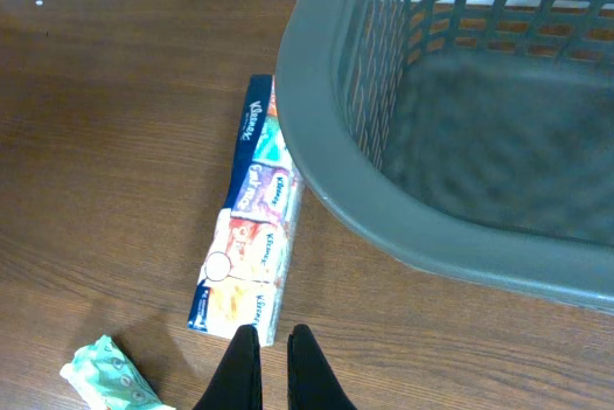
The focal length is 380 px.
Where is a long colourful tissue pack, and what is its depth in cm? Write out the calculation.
Position in the image: (246, 262)
Endpoints: (225, 201), (297, 218)
Size in the image = √((297 − 225)² + (218 − 201)²) = 74 px
True size ≈ 7.2 cm
Distance = focal length × true size ÷ size in the image = 380 × 7.2 ÷ 74 = 37.0 cm
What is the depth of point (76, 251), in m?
0.438
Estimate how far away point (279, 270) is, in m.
0.356
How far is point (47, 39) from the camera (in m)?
0.545
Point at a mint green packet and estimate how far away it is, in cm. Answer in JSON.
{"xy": [100, 373], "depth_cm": 34.6}
